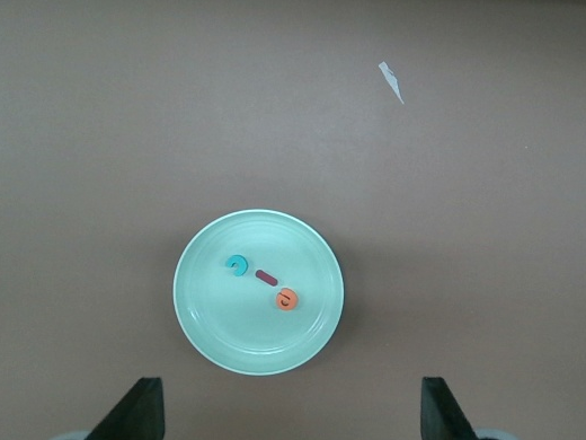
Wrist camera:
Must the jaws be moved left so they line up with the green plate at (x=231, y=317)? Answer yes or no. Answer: Yes.
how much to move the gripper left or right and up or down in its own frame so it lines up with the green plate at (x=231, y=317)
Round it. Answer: 4 in left, 3 in down.
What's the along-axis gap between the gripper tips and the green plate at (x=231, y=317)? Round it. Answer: About 14 in.
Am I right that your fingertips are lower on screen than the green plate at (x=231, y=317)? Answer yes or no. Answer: Yes.
